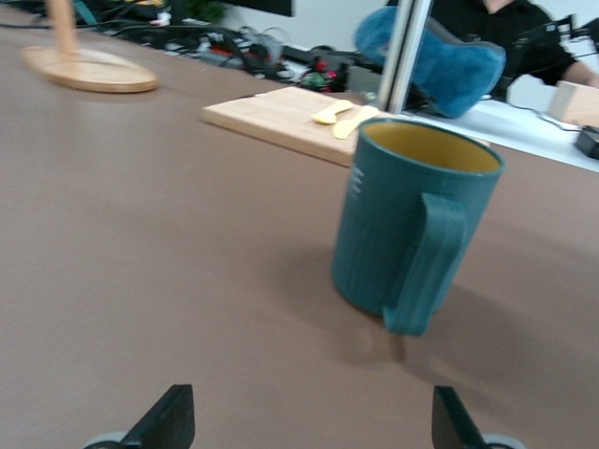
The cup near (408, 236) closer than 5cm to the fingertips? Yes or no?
No.
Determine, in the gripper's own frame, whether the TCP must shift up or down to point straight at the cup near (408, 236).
Up.
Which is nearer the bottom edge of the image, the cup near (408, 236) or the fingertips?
The fingertips.
